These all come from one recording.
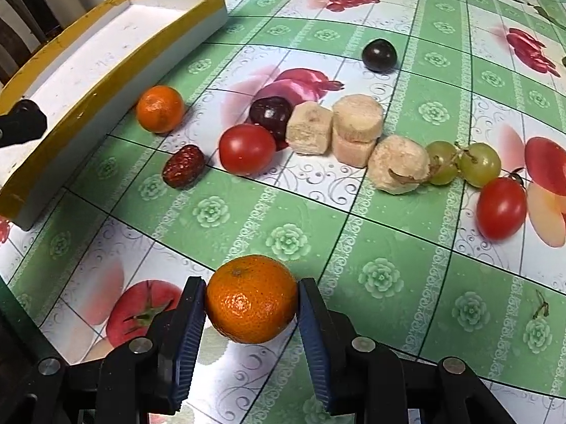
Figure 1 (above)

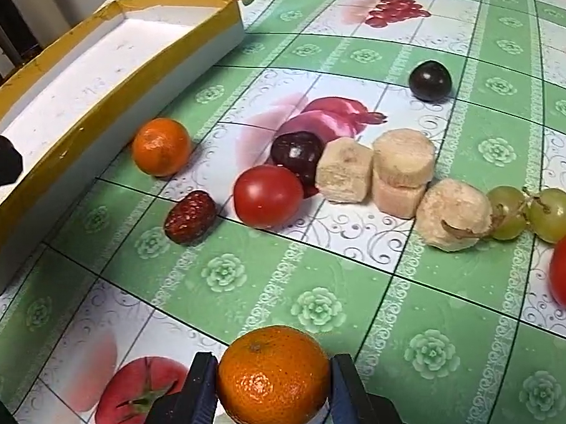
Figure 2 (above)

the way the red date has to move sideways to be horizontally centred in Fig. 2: right.
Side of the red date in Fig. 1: left.
